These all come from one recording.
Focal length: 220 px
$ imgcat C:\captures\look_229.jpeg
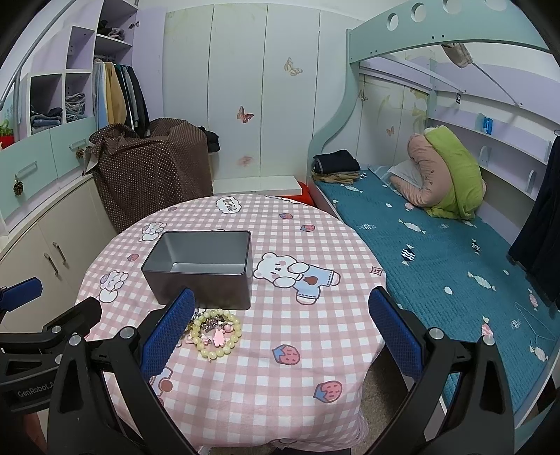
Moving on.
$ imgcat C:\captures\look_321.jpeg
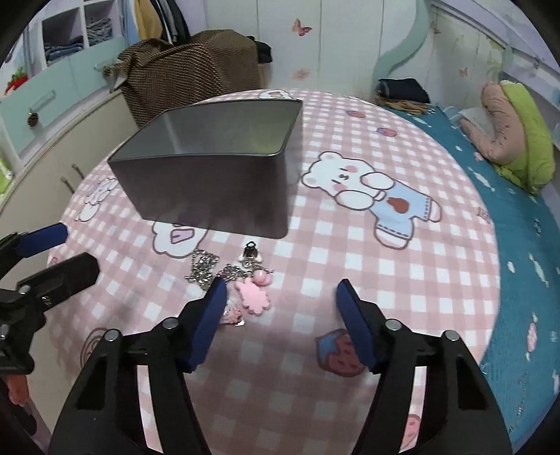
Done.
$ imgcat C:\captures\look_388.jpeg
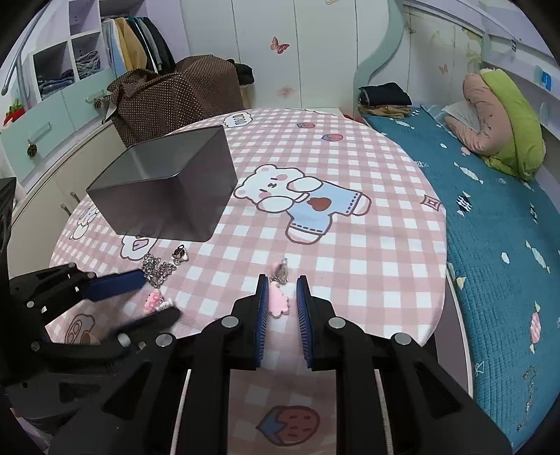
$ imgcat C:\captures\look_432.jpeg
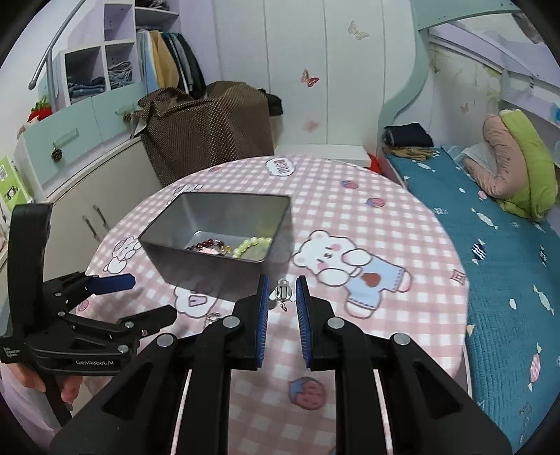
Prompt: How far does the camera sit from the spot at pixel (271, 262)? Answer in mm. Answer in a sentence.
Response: The range from the camera to the spot at pixel (271, 262) is 166 millimetres.

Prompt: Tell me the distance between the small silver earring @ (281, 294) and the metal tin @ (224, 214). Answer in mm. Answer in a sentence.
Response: In the real scene, the small silver earring @ (281, 294) and the metal tin @ (224, 214) are separated by 158 millimetres, point to point.

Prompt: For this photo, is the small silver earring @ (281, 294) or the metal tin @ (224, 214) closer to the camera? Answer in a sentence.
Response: Between the small silver earring @ (281, 294) and the metal tin @ (224, 214), the one more in the foreground is the small silver earring.

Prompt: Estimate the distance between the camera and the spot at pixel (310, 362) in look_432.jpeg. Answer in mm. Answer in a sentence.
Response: The distance from the camera to the spot at pixel (310, 362) in look_432.jpeg is 65 millimetres.

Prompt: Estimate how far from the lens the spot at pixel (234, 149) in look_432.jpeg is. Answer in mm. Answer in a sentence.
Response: The distance between the lens and the spot at pixel (234, 149) in look_432.jpeg is 821 millimetres.

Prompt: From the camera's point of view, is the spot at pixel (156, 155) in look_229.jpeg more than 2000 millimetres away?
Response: No

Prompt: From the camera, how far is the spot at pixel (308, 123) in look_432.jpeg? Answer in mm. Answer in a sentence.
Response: The spot at pixel (308, 123) in look_432.jpeg appears at a camera distance of 1403 millimetres.

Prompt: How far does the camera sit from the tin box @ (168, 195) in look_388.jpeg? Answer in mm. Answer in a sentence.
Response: The camera is separated from the tin box @ (168, 195) in look_388.jpeg by 143 millimetres.

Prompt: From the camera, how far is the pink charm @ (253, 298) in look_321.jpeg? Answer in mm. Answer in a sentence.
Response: The pink charm @ (253, 298) in look_321.jpeg sits 125 millimetres from the camera.

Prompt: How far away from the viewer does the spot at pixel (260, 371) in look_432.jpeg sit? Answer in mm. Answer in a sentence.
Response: Looking through the camera, the spot at pixel (260, 371) in look_432.jpeg is about 148 millimetres away.

